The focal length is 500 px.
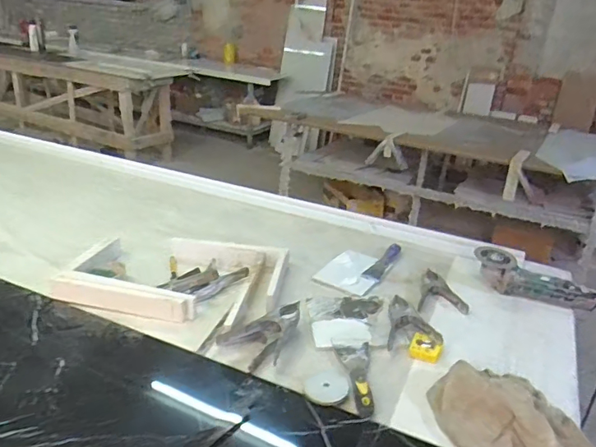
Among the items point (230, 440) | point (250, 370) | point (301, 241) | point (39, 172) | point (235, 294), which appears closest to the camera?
point (230, 440)

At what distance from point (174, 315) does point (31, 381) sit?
0.280 meters

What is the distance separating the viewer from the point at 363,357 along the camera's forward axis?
962mm

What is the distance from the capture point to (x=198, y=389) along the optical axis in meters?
0.857

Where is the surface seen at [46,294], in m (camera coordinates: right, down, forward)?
(-0.548, 0.155, 1.081)

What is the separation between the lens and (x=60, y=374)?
0.877 m

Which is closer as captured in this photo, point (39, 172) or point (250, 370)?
point (250, 370)

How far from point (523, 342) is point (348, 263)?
0.441 metres

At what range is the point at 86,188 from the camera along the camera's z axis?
1.630 metres

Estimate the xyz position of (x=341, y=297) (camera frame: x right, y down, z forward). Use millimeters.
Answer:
(101, 173, 1154)

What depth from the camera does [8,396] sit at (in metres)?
0.827

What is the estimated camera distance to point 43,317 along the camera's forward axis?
3.329 feet

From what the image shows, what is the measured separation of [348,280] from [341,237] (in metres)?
0.217

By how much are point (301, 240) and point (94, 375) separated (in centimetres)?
68.1

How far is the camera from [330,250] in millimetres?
1363

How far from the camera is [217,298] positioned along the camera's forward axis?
1.132 meters

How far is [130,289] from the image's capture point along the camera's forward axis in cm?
103.6

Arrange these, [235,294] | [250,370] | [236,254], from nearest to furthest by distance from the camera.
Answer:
1. [250,370]
2. [235,294]
3. [236,254]

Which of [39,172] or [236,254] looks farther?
[39,172]

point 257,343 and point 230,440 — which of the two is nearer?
point 230,440

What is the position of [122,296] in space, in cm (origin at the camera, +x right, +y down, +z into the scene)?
(-36.6, 15.2, 103.2)

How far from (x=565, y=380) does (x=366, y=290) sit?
1.468 feet

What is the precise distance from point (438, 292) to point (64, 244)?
0.954m
